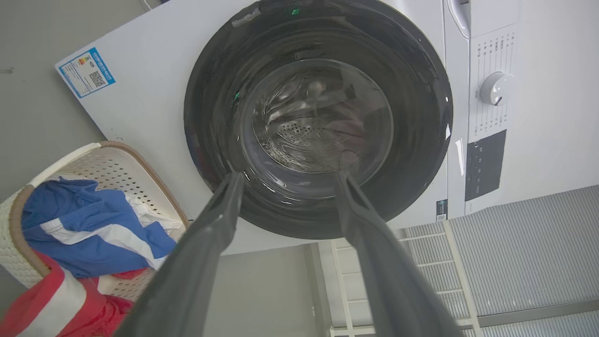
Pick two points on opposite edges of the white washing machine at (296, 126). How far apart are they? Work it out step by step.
True size ≈ 87.5 cm
Edge pixels: (98, 126), (507, 126)
Apparent size = 507 - 98 = 409 px
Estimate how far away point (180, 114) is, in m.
0.47
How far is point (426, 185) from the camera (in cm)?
45.4
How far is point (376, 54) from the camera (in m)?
0.37
